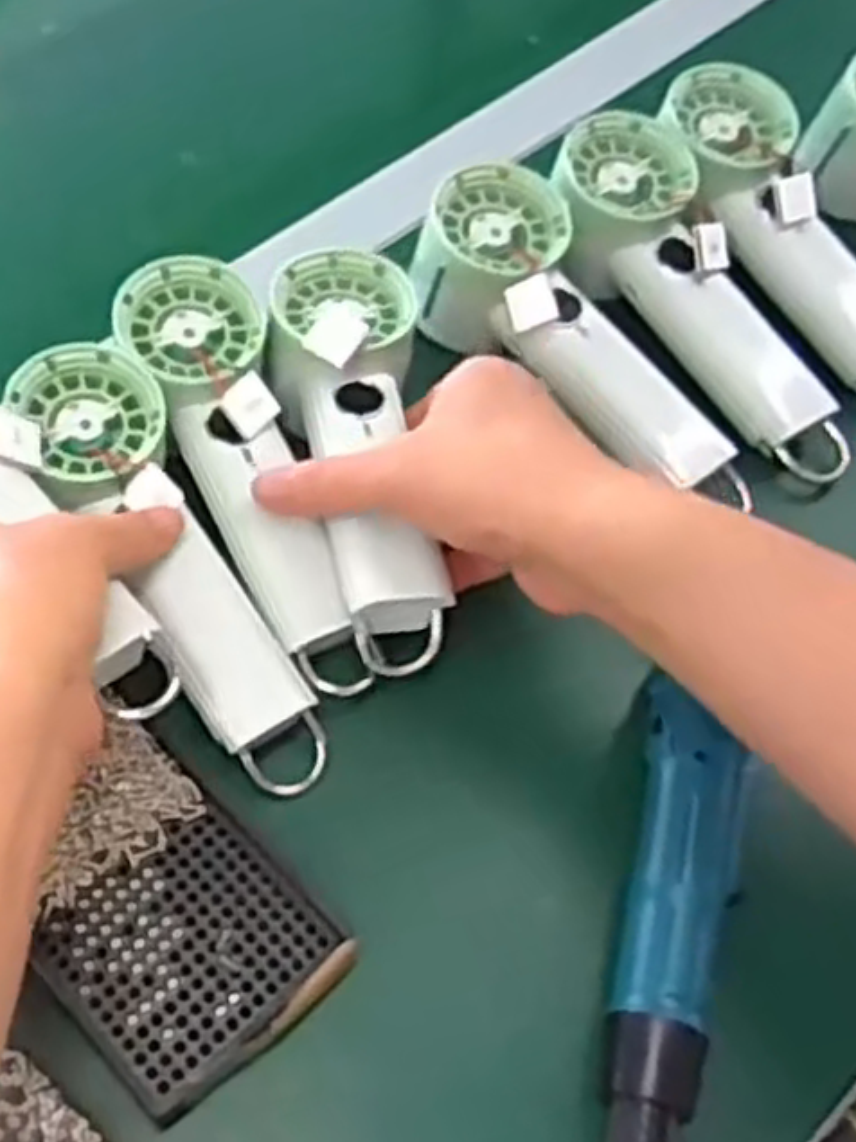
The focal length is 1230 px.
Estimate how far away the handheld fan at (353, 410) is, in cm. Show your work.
Endpoints: (333, 249), (385, 679)
Real size ≈ 17.7 cm
Apparent size = √((385 − 333)² + (679 − 249)²) = 433 px
Distance = focal length × real size ÷ apparent size = 1230 × 17.7 ÷ 433 = 50.3 cm
